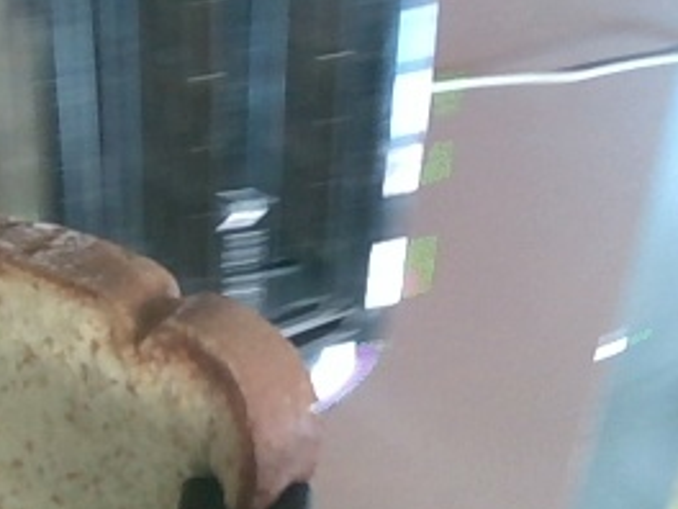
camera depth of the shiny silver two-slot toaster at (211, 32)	11.8 inches.
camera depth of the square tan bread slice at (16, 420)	7.0 inches.
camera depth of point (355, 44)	13.6 inches.
